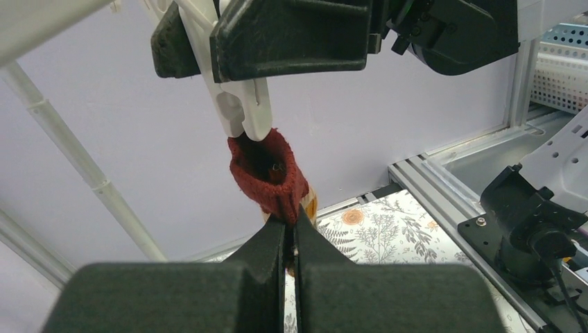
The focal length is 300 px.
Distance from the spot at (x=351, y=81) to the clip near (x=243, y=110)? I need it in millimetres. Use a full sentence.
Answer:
The clip near (x=243, y=110) and the spot at (x=351, y=81) are 490 millimetres apart.
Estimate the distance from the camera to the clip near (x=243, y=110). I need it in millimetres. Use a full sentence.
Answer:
The clip near (x=243, y=110) is at a depth of 114 millimetres.
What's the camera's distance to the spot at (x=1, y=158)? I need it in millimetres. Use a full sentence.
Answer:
The spot at (x=1, y=158) sits 500 millimetres from the camera.
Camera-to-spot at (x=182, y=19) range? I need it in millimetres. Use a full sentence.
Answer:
The picture puts the spot at (x=182, y=19) at a depth of 97 millimetres.
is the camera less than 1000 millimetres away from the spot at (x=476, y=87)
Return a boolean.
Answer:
True
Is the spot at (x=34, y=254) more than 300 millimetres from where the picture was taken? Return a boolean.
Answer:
True
